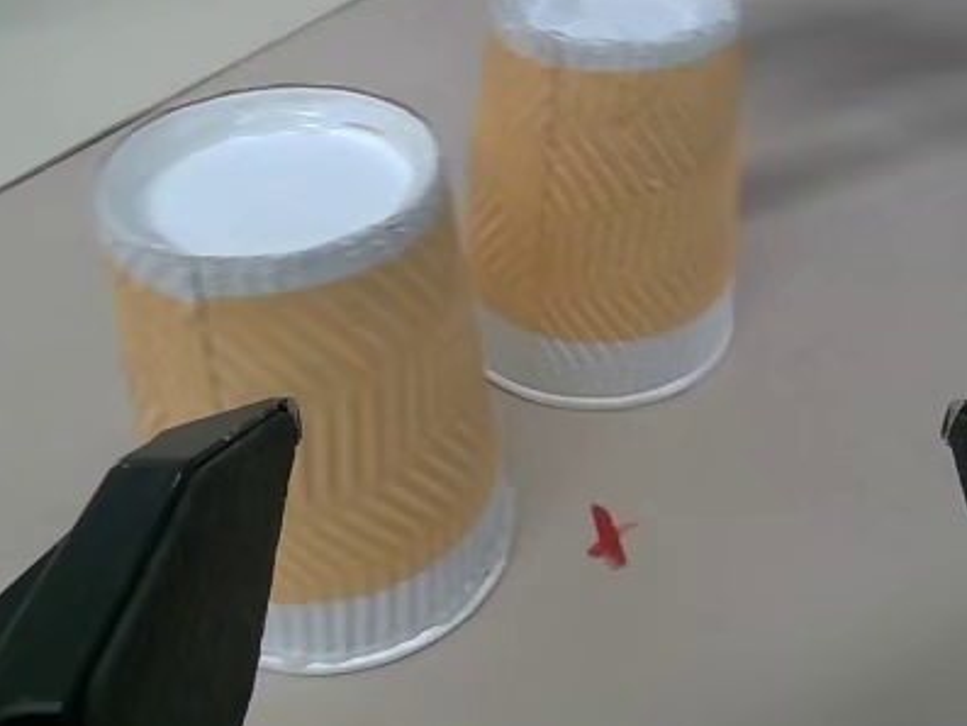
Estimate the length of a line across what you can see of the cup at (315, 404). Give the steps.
Physical span ≈ 10.8 cm
Endpoints: (244, 93), (374, 663)
Span in pixels = √((374 - 244)² + (663 - 93)²) = 585 px
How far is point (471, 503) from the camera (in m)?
0.188
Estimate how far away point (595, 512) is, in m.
0.215
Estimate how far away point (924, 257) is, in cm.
28.5
